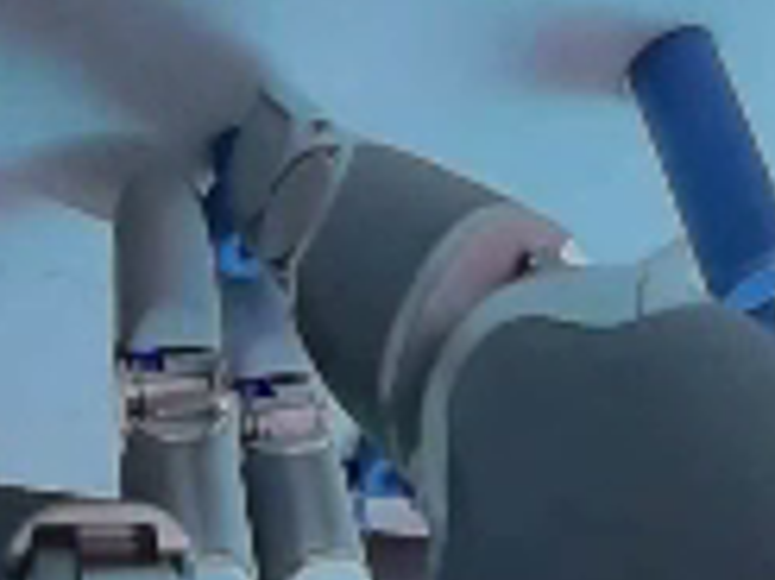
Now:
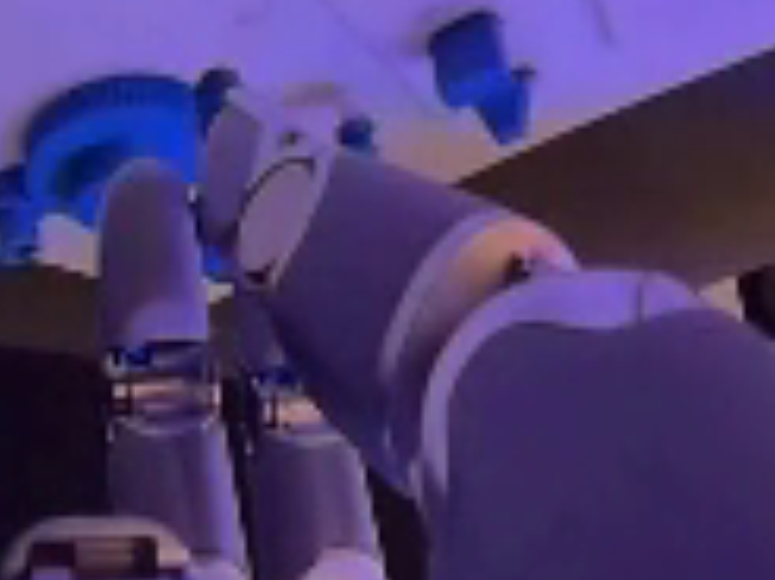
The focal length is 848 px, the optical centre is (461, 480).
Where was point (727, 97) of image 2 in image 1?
out of view
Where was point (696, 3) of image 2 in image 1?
out of view
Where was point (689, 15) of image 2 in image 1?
out of view
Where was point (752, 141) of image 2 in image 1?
out of view
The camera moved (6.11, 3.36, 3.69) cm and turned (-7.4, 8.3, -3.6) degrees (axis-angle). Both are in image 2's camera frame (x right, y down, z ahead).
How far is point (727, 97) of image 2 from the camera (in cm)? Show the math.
In image 1: out of view, so can't triangulate
Depth by eye ≈ 36.5 cm
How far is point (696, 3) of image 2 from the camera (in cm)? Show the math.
In image 1: out of view, so can't triangulate
Depth by eye ≈ 26.8 cm
